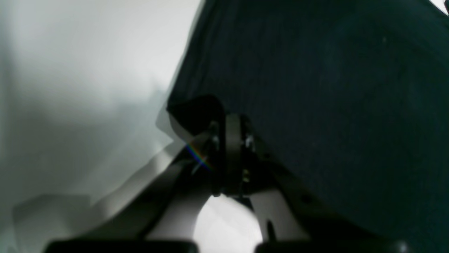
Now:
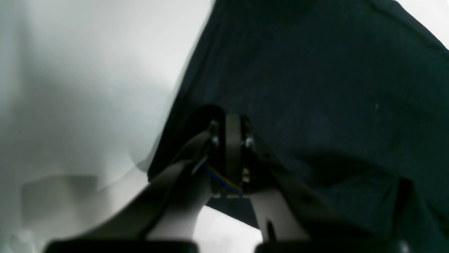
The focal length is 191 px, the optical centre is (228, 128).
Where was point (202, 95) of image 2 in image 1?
[224, 18]
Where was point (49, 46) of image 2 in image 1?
out of view
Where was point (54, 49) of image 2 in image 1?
out of view
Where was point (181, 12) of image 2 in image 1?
out of view
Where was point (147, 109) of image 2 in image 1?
[174, 26]
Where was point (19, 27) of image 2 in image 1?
out of view
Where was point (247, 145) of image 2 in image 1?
on the gripper
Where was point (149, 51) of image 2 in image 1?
out of view
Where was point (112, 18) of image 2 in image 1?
out of view
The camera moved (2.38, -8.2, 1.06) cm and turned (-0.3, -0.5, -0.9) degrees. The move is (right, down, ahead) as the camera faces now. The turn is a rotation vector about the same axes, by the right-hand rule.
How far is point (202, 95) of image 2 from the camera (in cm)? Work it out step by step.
Match in image 1: (224, 18)
Lens distortion: small
Without the rotation = (224, 18) rotated by (0.3, 0.5, 0.9) degrees = (227, 17)
Parallax in y = 17 - 95 = -78 px
Pixels from centre = 17 - 128 = -111 px
Depth = (focal length * move down - pixels from centre * move ahead) / parallax = (191 * (-8.2) - (-111) * 1.06) / (-78) = (-1566.2 - (-117.66)) / (-78) = -1448.54 / (-78) = 18.6 cm
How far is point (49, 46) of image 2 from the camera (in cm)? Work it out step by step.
Match in image 1: out of view, so can't triangulate
Depth by eye ~ 16.4 cm
